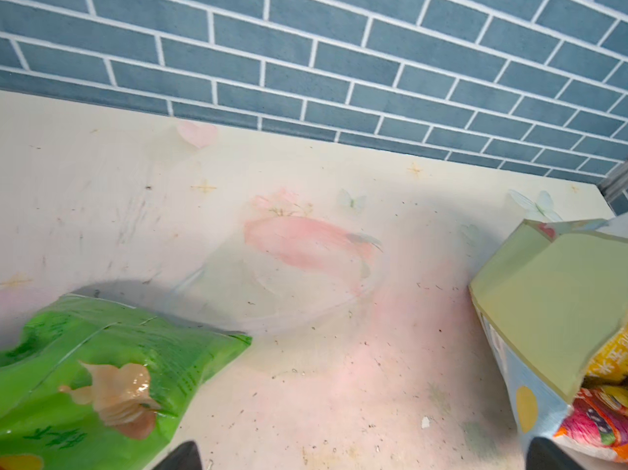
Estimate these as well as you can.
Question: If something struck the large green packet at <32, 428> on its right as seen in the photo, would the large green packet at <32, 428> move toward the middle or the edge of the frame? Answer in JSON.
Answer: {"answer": "the edge"}

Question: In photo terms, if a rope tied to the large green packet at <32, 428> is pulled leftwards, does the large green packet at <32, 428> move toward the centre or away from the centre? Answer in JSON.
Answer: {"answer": "away from the centre"}

